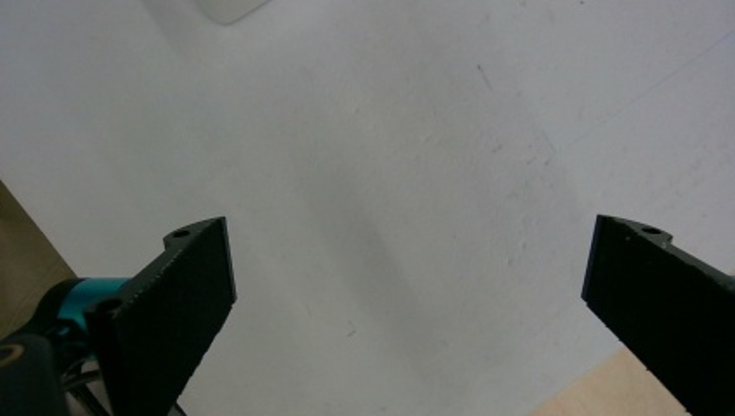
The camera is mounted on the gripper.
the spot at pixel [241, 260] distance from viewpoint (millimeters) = 199
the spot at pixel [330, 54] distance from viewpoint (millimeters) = 196
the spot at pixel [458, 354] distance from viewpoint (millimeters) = 213
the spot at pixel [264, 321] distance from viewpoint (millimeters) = 203
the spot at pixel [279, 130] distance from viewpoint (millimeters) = 197
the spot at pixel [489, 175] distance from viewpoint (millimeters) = 208
